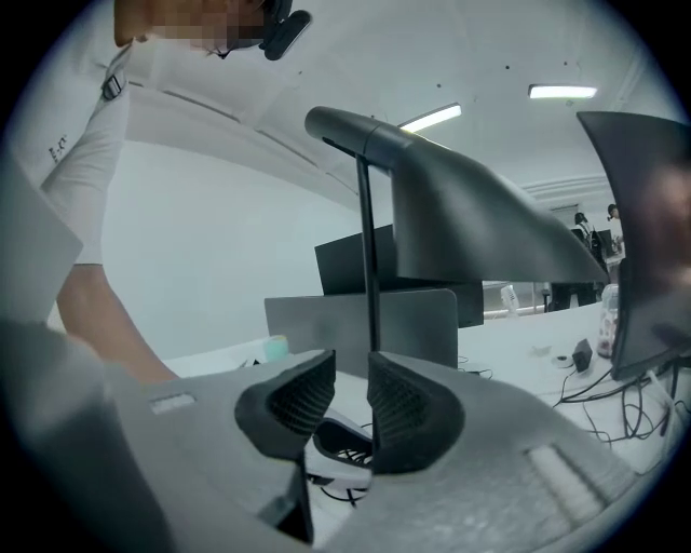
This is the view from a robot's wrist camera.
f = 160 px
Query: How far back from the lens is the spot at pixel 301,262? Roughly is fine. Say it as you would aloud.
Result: One hundred eighty-eight centimetres
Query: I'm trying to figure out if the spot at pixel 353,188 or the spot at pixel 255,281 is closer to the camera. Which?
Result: The spot at pixel 255,281
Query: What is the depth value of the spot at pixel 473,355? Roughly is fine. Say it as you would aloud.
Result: Forty-three centimetres
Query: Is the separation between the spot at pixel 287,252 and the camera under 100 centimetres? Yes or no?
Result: No
